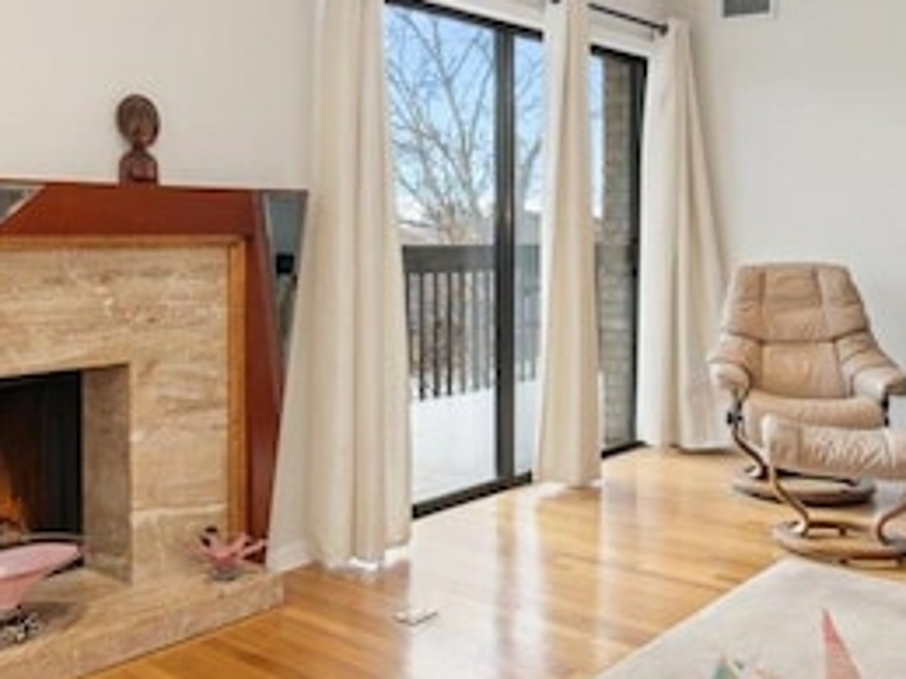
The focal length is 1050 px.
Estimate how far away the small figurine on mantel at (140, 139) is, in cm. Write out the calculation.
Opposite edges: (137, 93), (137, 184)
True size ~ 27.0 cm
Size in pixels = 184 - 93 = 91 px
Distance = focal length * true size / size in pixels = 1050 * 27.0 / 91 = 311.5 cm
